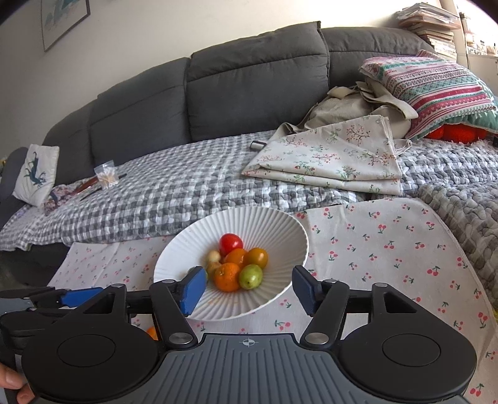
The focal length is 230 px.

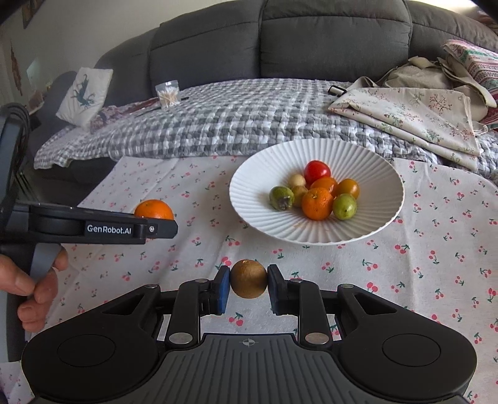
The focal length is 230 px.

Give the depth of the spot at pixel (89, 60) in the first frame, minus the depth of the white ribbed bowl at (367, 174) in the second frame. 68.2 cm
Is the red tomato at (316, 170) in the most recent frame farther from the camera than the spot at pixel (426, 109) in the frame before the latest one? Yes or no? no
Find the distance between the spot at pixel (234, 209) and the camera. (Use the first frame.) approx. 40.2 cm
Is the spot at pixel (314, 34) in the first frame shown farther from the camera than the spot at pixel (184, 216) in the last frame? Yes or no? yes
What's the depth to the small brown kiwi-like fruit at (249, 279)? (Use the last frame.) approx. 12.6 cm
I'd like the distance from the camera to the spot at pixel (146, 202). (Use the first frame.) approx. 48.3 cm
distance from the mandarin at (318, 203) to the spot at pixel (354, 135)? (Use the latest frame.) approx. 19.0 cm
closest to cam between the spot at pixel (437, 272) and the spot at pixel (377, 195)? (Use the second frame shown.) the spot at pixel (437, 272)
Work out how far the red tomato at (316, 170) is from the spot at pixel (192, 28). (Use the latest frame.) approx. 102.6 cm
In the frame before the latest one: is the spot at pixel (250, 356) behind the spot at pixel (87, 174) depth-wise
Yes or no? no
